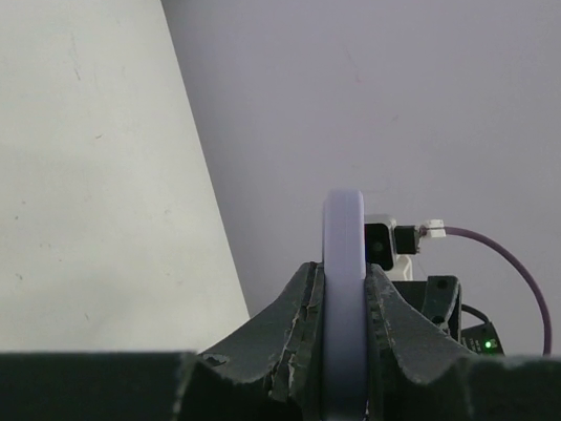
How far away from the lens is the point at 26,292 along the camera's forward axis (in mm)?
365

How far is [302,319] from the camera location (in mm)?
94

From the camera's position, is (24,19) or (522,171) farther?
(522,171)

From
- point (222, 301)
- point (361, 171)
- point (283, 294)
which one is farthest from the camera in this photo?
point (361, 171)

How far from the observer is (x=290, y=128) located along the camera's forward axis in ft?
2.602

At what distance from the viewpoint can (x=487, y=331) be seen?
1.168ft

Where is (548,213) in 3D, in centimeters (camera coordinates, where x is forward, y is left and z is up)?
(69.3, -44.2, -0.5)

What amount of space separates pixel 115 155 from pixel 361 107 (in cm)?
40.9

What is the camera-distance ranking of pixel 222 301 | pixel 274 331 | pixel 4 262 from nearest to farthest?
1. pixel 274 331
2. pixel 4 262
3. pixel 222 301

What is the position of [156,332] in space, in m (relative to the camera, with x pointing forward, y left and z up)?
(0.503, 0.128, -0.128)

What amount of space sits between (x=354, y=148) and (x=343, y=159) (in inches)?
1.04

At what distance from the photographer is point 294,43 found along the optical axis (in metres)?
0.786

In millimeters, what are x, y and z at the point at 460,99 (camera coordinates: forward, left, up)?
(721, -299, 185)

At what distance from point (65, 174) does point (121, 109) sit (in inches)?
5.89

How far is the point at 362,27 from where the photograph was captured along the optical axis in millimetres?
756

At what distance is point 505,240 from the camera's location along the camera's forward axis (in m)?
0.713

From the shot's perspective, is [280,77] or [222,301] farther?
[280,77]

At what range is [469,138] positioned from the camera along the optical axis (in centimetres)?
72.0

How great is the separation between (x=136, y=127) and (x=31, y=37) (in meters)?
0.154

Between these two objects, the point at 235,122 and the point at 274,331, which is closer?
the point at 274,331

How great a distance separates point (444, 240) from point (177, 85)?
0.498m

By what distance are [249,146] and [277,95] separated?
10.1 cm

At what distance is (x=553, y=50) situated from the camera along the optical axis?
68.0 centimetres
